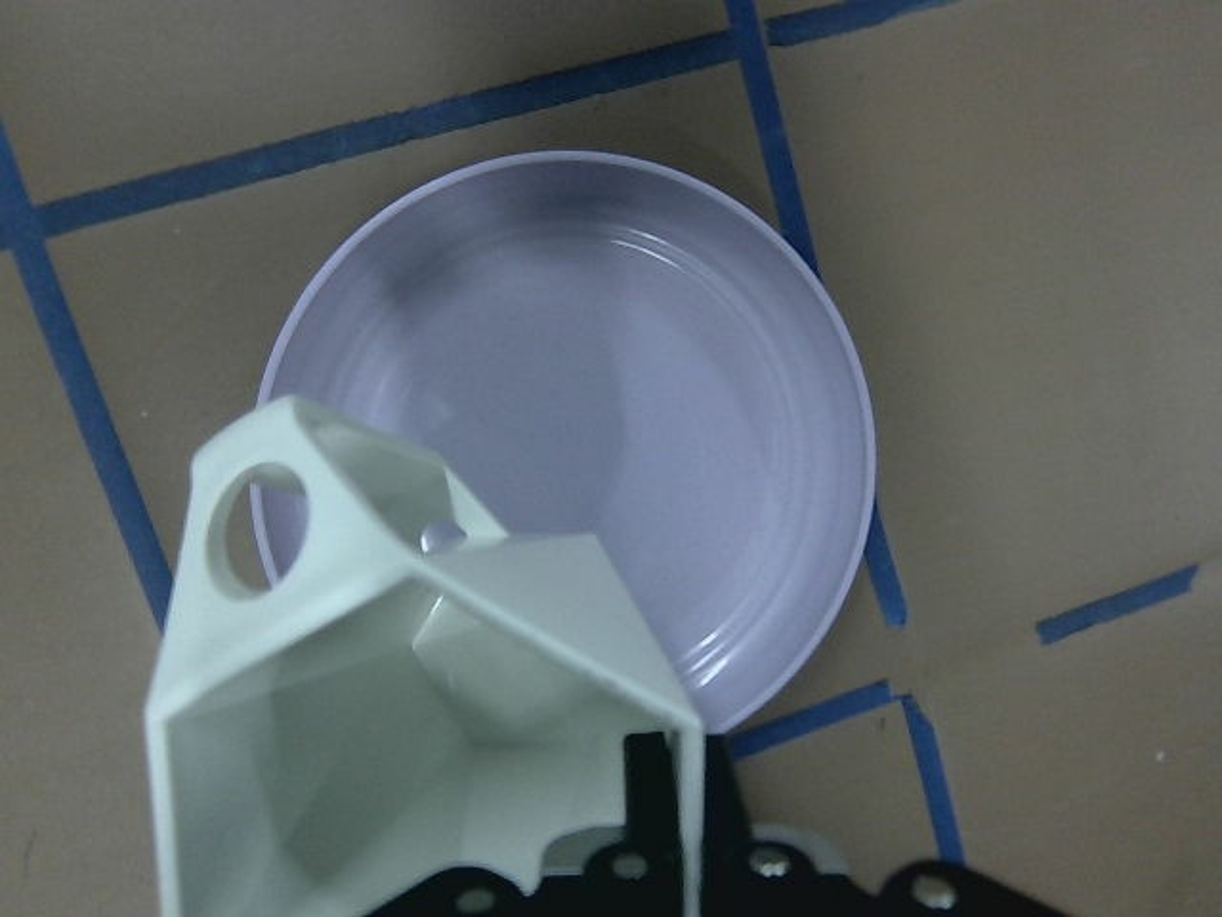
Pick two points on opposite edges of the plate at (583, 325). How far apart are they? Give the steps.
Physical size ≈ 18.7 cm
Edges: (379, 214), (857, 563)
Size in the image = sqrt((857 - 379)^2 + (563 - 214)^2) = 592 px
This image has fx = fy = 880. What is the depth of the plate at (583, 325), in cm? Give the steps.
Depth = focal length * physical size / size in the image = 880 * 18.7 / 592 = 27.8 cm
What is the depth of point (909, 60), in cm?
28.7
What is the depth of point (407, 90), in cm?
27.1
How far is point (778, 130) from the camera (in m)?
0.29
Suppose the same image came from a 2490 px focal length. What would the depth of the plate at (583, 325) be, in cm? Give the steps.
Depth = focal length * physical size / size in the image = 2490 * 18.7 / 592 = 78.7 cm
